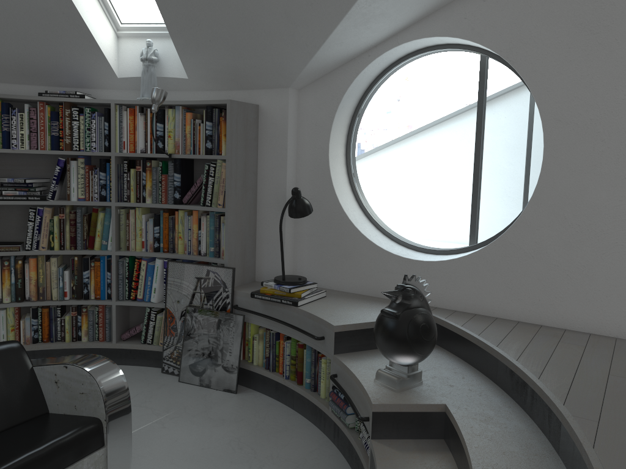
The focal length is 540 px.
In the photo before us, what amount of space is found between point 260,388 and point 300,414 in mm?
436

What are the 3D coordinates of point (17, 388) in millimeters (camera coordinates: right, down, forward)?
(-1391, 800, 2551)

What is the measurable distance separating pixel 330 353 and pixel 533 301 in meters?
1.28

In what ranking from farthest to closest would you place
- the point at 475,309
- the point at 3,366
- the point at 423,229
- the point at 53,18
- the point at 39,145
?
the point at 423,229
the point at 39,145
the point at 53,18
the point at 475,309
the point at 3,366

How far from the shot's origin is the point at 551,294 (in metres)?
3.23

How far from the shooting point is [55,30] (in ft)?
12.5

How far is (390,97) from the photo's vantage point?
34764 millimetres

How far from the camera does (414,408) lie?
2528 millimetres

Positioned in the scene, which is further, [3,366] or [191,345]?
[191,345]

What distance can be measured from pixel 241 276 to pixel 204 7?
190 centimetres

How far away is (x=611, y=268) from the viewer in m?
3.05

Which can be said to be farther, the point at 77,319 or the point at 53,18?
the point at 77,319

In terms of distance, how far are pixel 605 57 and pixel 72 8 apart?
3.34 metres

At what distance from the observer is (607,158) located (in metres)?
3.03

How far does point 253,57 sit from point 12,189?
6.72 ft

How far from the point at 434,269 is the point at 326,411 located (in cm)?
116

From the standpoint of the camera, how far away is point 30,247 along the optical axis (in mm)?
4089

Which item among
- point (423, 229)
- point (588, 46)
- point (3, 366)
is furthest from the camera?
point (423, 229)

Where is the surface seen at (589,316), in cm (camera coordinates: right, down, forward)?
(159, 57, 313)

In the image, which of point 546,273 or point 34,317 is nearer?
point 546,273

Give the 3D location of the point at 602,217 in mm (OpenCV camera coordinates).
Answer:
(1634, -7, 3060)

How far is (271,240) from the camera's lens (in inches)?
163

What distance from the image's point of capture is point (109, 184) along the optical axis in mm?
4195
